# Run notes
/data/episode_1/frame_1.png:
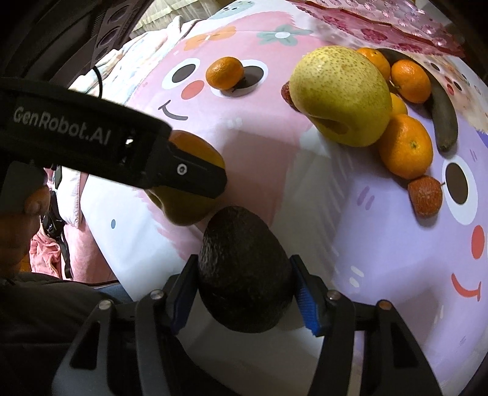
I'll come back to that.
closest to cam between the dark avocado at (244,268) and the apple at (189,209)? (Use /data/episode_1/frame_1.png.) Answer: The dark avocado, it seems.
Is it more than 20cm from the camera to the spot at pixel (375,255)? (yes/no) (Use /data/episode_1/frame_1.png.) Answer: No.
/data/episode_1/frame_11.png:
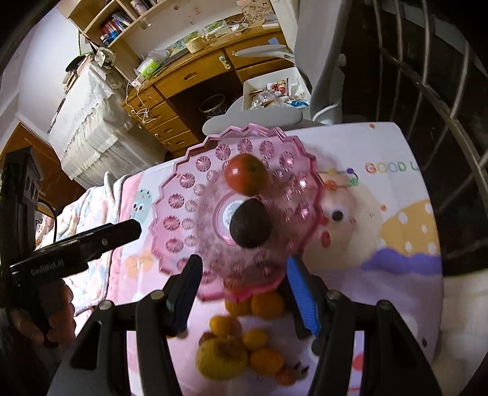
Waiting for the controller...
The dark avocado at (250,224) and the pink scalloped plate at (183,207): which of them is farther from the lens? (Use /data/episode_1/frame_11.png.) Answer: Farther: the pink scalloped plate
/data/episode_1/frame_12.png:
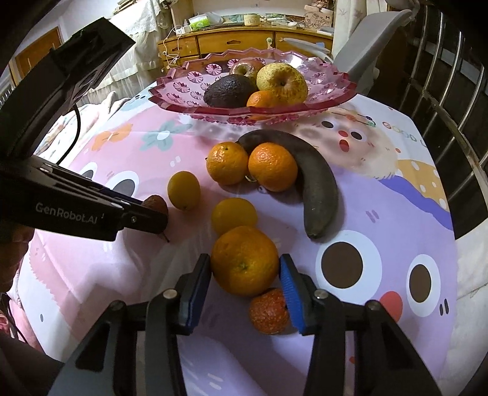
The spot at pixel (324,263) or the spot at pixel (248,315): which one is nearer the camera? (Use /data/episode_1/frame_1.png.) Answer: The spot at pixel (248,315) is in front.
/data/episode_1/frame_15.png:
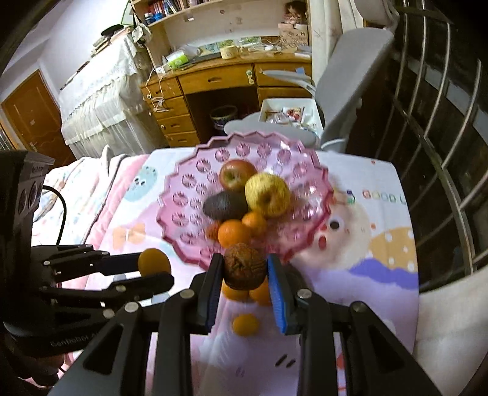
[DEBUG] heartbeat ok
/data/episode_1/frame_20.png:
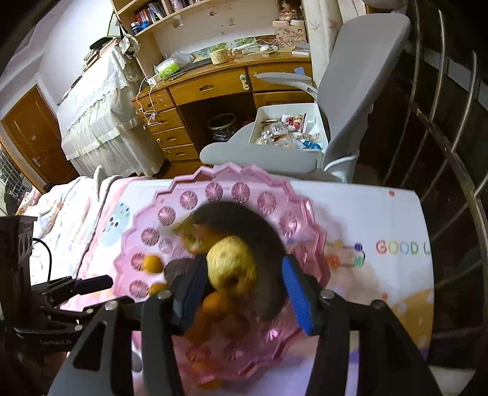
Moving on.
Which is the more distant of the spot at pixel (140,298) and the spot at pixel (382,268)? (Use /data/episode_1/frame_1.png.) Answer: The spot at pixel (140,298) is the farther one.
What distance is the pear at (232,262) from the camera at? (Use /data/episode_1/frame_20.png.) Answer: About 17.8cm from the camera.
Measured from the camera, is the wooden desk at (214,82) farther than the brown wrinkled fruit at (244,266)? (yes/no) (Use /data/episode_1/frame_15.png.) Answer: Yes.
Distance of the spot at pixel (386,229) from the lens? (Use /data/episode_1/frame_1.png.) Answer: The spot at pixel (386,229) sits about 10.8cm away.
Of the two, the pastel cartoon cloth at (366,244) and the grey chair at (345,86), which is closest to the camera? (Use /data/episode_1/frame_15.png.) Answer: The pastel cartoon cloth is in front.
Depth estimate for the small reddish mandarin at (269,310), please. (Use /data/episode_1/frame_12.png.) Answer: It's 10.0cm away.
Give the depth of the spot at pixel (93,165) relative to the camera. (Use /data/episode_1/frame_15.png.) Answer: It's 80.9cm away.
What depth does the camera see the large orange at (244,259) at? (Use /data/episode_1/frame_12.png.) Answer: It's 10.7cm away.
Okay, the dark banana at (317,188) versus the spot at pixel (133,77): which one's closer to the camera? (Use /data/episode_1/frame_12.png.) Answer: The dark banana at (317,188), it seems.
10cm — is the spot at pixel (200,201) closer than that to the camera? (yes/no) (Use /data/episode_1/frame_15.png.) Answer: No.
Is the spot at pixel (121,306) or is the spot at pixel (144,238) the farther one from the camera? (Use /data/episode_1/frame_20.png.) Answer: The spot at pixel (144,238) is more distant.
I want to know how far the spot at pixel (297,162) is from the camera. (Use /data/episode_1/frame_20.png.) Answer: About 32.8cm.
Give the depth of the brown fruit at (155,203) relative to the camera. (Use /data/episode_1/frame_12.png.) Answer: About 15.1cm from the camera.
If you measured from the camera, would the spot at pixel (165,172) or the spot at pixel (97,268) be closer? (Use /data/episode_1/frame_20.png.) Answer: It's the spot at pixel (97,268).
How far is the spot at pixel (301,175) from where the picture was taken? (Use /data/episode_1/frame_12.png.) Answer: About 16.2cm from the camera.
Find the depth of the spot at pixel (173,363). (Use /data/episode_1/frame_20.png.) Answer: Its depth is about 4.4cm.
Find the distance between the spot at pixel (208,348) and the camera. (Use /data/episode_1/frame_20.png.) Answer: Looks like 16.1cm.
